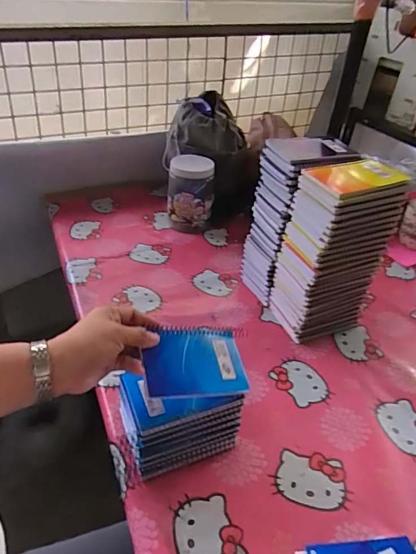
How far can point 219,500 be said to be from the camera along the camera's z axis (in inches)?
20.83

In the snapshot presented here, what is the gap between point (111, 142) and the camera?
1039 mm

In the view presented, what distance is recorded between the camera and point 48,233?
3.463ft

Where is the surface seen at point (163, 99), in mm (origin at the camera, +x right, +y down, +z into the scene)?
(-115, -461, 1053)

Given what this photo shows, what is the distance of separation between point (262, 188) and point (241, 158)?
0.831 feet

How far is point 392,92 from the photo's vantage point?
3.873ft

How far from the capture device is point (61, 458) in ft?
4.105

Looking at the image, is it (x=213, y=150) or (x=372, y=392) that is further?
(x=213, y=150)

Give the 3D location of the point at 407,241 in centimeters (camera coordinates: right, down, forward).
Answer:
(44.8, -8.4, 98.7)

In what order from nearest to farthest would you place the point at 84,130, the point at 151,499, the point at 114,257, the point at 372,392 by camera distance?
the point at 151,499 < the point at 372,392 < the point at 114,257 < the point at 84,130

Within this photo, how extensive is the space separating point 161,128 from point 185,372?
0.770m

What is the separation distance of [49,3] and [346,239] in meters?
2.101

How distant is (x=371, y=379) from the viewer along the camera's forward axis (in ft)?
2.267

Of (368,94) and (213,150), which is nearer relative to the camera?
(213,150)

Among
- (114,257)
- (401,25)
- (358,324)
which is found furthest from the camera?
(401,25)

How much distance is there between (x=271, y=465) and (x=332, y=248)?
0.975ft

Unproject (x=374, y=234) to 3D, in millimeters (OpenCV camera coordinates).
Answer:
(240, -65, 632)

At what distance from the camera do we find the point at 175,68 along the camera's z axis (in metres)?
1.029

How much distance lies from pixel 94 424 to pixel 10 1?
1976mm

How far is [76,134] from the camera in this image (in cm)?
99.2

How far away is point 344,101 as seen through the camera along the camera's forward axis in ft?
3.892

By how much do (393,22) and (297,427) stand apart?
1081 mm

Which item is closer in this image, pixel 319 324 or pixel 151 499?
pixel 151 499
